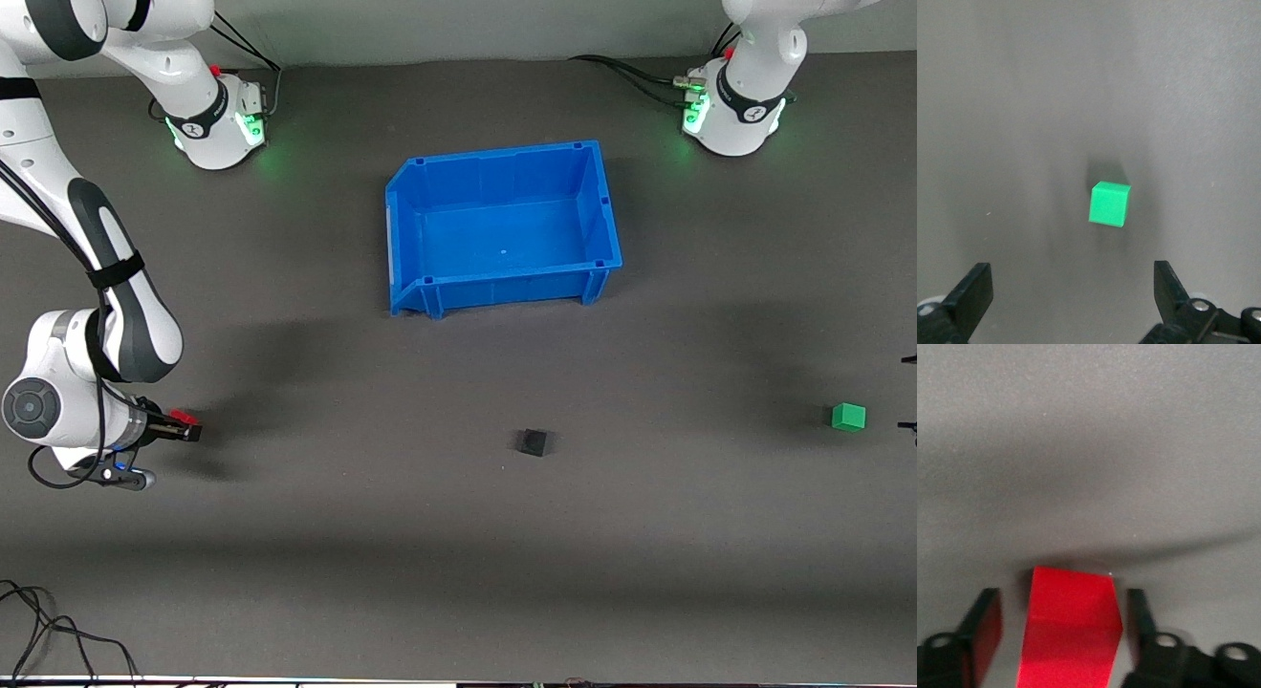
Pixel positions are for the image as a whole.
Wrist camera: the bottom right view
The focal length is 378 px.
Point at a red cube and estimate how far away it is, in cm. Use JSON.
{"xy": [1070, 633], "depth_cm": 13.3}
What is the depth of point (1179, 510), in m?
0.154
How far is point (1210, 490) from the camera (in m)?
0.152
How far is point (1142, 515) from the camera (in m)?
0.153
